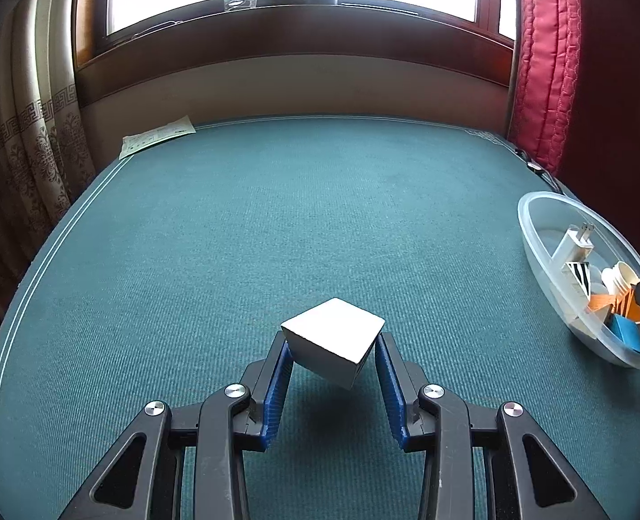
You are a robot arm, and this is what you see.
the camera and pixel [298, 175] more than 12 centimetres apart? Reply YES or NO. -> YES
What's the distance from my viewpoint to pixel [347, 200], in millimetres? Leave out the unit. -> 247
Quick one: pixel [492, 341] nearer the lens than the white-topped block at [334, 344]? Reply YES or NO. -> NO
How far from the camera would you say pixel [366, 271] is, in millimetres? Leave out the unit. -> 185
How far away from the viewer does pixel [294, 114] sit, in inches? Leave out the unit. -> 17.9
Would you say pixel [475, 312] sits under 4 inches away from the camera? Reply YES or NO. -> NO
